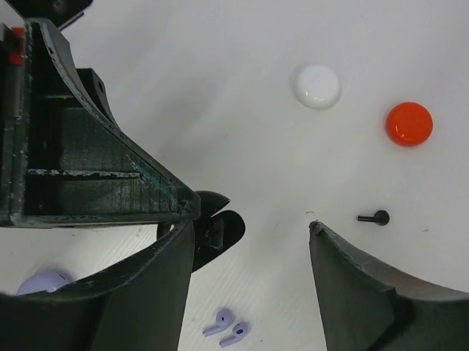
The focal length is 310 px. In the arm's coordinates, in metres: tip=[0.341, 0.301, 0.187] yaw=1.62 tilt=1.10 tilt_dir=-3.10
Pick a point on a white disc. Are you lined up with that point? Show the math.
White disc: at (317, 85)
Where the gripper would land if it went straight down: (248, 244)
Error right in the picture ≈ 0.073 m
Error up in the picture ≈ 0.169 m
Picture right, in the arm's axes = (cos(yaw), sin(yaw)) = (cos(1.62), sin(1.62)) = (-0.049, 0.999)
Picture up, in the arm's axes = (-sin(yaw), cos(yaw)) = (-0.999, -0.049)
Move = error right · picture right + error up · picture up = 0.073 · (-0.049, 0.999) + 0.169 · (-0.999, -0.049) = (-0.172, 0.065) m
New position = tip + move = (0.341, 0.301) + (-0.172, 0.065) = (0.169, 0.366) m
Length of the move = √((-0.172)² + 0.065²) = 0.184 m
Lined up (within 0.02 m)? 0.184 ≥ 0.02, so no
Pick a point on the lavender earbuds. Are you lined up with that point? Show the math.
Lavender earbuds: at (225, 327)
Where the gripper would land if it went straight down: (248, 244)
Error right in the picture ≈ -0.022 m
Error up in the picture ≈ -0.080 m
Picture right, in the arm's axes = (cos(yaw), sin(yaw)) = (cos(1.62), sin(1.62)) = (-0.049, 0.999)
Picture up, in the arm's axes = (-sin(yaw), cos(yaw)) = (-0.999, -0.049)
Move = error right · picture right + error up · picture up = -0.022 · (-0.049, 0.999) + (-0.080) · (-0.999, -0.049) = (0.081, -0.018) m
New position = tip + move = (0.341, 0.301) + (0.081, -0.018) = (0.422, 0.283) m
Length of the move = √(0.081² + (-0.018)²) = 0.083 m
Lined up (within 0.02 m)? 0.083 ≥ 0.02, so no
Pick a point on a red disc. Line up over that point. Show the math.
Red disc: at (409, 124)
Where the gripper would land if it went straight down: (248, 244)
Error right in the picture ≈ 0.170 m
Error up in the picture ≈ 0.125 m
Picture right, in the arm's axes = (cos(yaw), sin(yaw)) = (cos(1.62), sin(1.62)) = (-0.049, 0.999)
Picture up, in the arm's axes = (-sin(yaw), cos(yaw)) = (-0.999, -0.049)
Move = error right · picture right + error up · picture up = 0.170 · (-0.049, 0.999) + 0.125 · (-0.999, -0.049) = (-0.133, 0.164) m
New position = tip + move = (0.341, 0.301) + (-0.133, 0.164) = (0.208, 0.465) m
Length of the move = √((-0.133)² + 0.164²) = 0.211 m
Lined up already (within 0.02 m)? 0.211 ≥ 0.02, so no
